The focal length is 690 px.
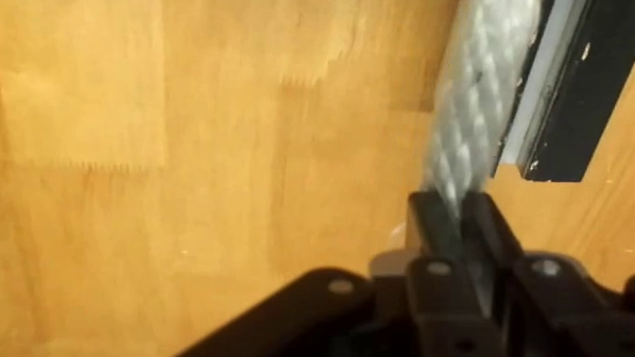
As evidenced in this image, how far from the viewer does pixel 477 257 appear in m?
0.146

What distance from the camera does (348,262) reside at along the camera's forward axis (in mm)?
422

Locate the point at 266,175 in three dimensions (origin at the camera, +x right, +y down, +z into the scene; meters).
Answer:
(-0.027, -0.002, 0.374)

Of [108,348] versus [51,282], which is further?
[108,348]

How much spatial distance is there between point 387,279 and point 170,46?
21.9 centimetres

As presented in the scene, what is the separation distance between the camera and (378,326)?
0.396ft

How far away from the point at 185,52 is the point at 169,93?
2.5 centimetres

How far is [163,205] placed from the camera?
38.6cm

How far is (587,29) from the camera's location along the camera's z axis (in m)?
0.255

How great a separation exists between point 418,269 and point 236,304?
33.1 cm

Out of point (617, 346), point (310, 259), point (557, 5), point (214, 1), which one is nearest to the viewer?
point (617, 346)

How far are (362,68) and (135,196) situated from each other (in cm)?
14.6

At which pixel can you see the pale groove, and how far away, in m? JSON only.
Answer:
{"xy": [574, 1], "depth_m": 0.249}

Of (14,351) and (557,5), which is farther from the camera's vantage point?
(14,351)

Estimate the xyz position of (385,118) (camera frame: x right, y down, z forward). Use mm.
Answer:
(34, -31, 351)

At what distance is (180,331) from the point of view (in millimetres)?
462

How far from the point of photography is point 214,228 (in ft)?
1.309

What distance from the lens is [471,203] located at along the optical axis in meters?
0.160
